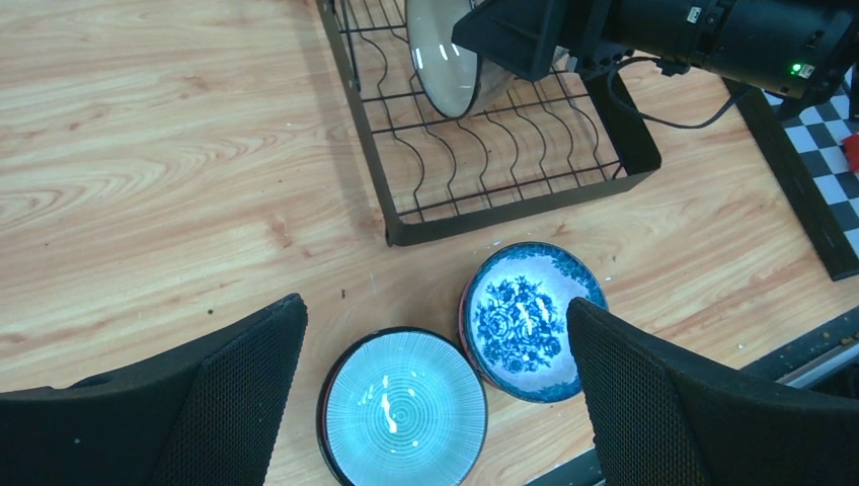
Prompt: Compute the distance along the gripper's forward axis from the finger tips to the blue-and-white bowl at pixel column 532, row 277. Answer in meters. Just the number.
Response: 0.137

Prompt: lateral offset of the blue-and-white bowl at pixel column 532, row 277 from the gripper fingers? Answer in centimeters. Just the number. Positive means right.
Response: 7.8

